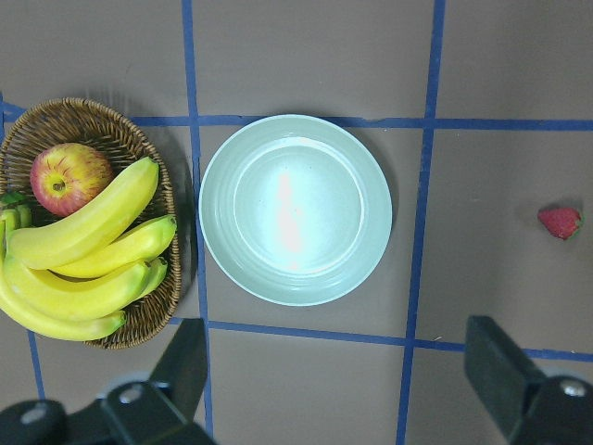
<question>Does aligning the hand with the basket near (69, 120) involve moving right? (Y/N)</question>
<answer>N</answer>
<question>Is the robot's tool lined up with the plate near (295, 206), allowing 10 mm of error? (Y/N)</question>
<answer>N</answer>
<question>gripper cam: up or down to line up with the basket?</question>
<answer>Seen from the hand camera, aiming at the basket calls for a shift up.</answer>
<question>Forward gap along the gripper's axis between gripper tips and the plate near (295, 206)?</question>
<answer>Only counting the approach direction, the plate near (295, 206) is forward of the fingertip plane by 298 mm.</answer>
<question>Which way to the strawberry from the tool tip, left or right?</question>
<answer>Measured against the claw, the strawberry lies right.</answer>
